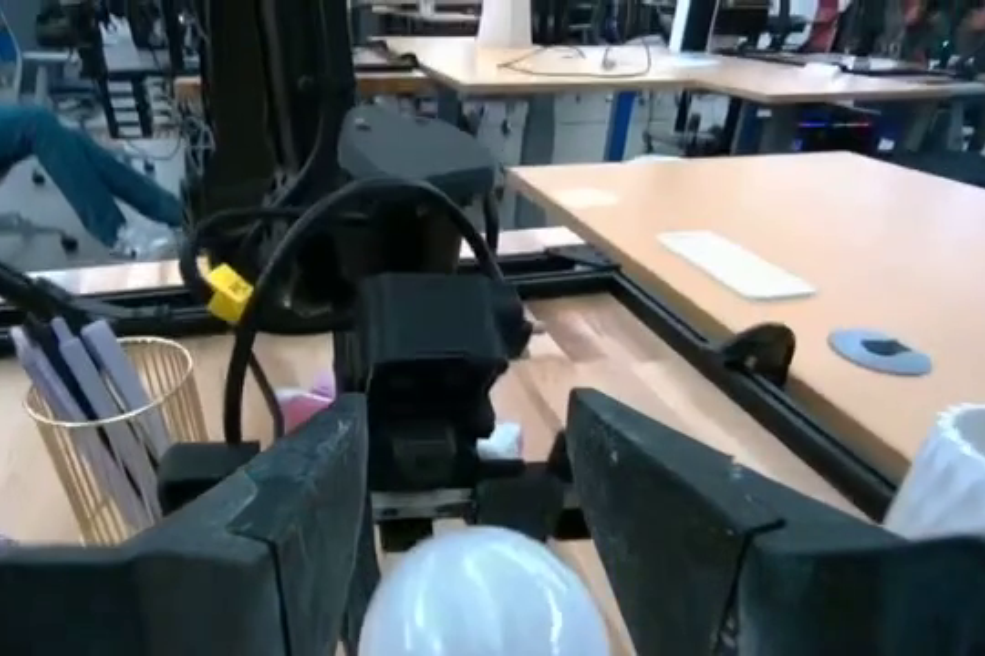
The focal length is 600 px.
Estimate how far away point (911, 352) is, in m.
0.514
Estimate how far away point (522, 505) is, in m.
0.207
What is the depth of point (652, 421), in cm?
9.1
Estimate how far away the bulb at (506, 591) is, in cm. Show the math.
Actual size ≈ 4.9 cm
Edges: (376, 591), (588, 591)
Apparent size = 588 - 376 = 212 px
Depth = focal length * actual size / apparent size = 600 * 4.9 / 212 = 13.9 cm
